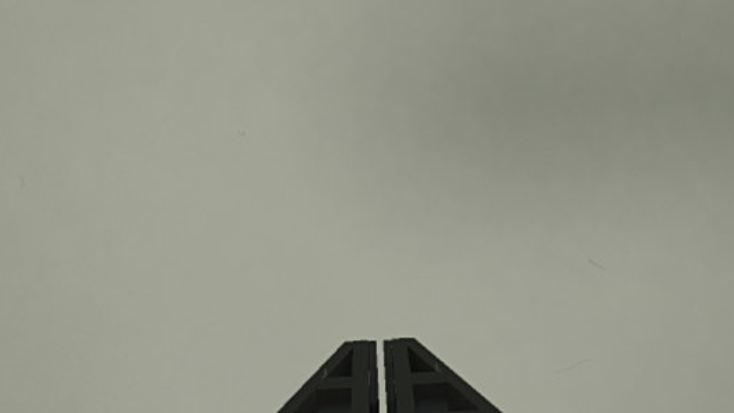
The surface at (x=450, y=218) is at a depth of 19.7 cm.
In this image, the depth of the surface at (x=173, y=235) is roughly 20.4 cm.
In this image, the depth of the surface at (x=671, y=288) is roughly 20.5 cm.
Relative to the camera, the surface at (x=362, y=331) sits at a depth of 21.7 cm.
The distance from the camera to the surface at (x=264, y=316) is 21.6 cm.
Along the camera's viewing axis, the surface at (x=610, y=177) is 18.9 cm out.
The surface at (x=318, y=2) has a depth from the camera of 17.0 cm.
